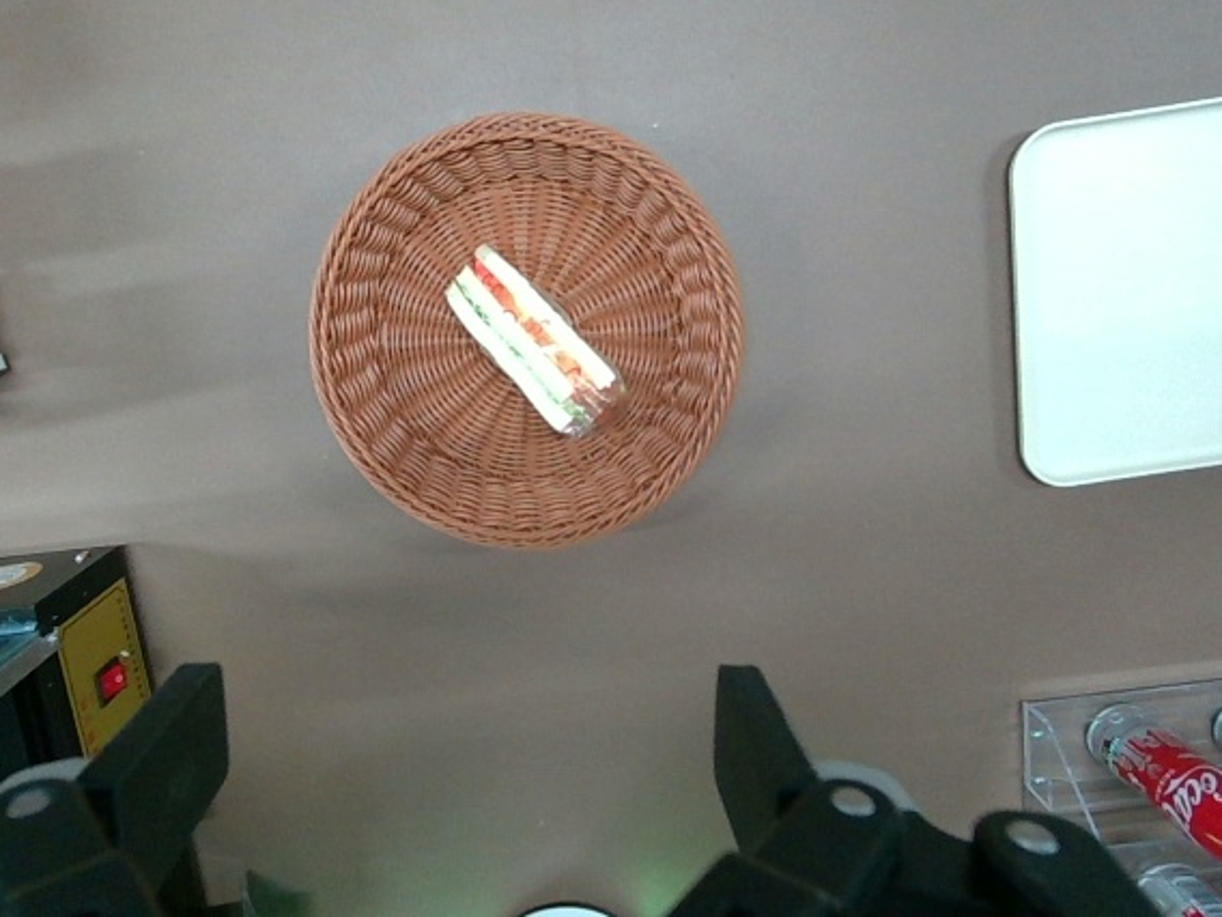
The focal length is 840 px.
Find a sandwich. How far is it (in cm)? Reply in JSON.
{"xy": [534, 343], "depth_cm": 52.3}
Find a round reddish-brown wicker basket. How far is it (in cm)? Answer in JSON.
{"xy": [384, 422], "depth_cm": 60.4}
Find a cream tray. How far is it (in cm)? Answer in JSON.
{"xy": [1128, 293], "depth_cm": 60.3}
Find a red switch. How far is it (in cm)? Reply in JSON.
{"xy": [112, 681], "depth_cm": 62.1}
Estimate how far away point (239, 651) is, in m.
0.668
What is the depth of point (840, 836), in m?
0.097
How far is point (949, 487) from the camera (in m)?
0.635
